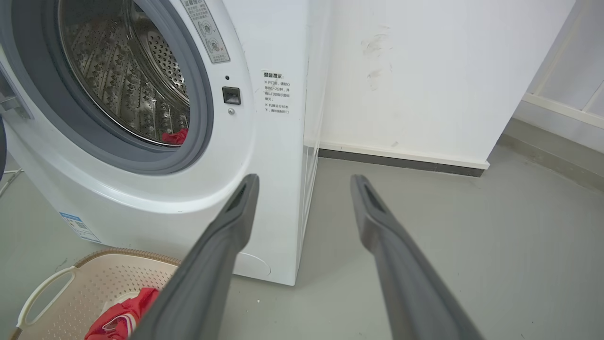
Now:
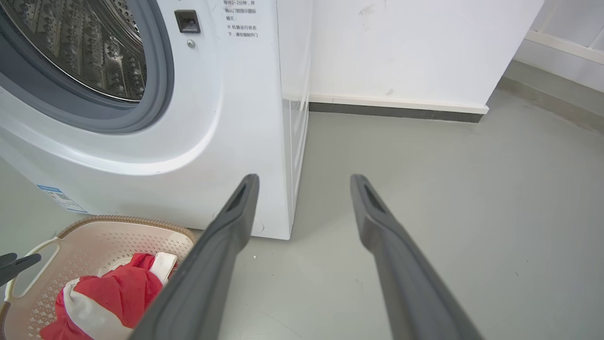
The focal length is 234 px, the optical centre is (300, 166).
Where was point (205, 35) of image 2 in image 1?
[245, 107]
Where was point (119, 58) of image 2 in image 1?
[152, 102]
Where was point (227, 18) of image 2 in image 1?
[266, 98]
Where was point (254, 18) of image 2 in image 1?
[287, 100]
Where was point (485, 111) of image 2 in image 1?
[486, 167]
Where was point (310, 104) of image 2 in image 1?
[320, 150]
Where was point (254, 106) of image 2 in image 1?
[278, 164]
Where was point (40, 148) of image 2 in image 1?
[74, 181]
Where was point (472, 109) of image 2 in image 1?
[473, 164]
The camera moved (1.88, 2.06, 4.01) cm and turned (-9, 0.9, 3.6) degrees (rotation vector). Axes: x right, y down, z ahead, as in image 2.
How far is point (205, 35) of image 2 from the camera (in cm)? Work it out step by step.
Same point in image 1: (245, 107)
Lens distortion: small
With the camera's turn undone = (245, 107) rotated by (9, -0.9, -3.6) degrees = (233, 70)
Shift in y = 70 - 35 = 35 px
Pixels from centre = 70 - 166 = -96 px
Depth = (focal length * move down - pixels from centre * move ahead) / shift = (234 * 2.06 - (-96) * 4.01) / 35 = (482.04 - (-384.96)) / 35 = 867 / 35 = 24.8 cm
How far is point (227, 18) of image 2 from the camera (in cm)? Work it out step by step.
Same point in image 1: (266, 98)
Lens distortion: small
With the camera's turn undone = (266, 98) rotated by (9, -0.9, -3.6) degrees = (254, 58)
Shift in y = 58 - 18 = 40 px
Pixels from centre = 58 - 166 = -108 px
Depth = (focal length * move down - pixels from centre * move ahead) / shift = (234 * 2.06 - (-108) * 4.01) / 40 = (482.04 - (-433.08)) / 40 = 915.12 / 40 = 22.9 cm
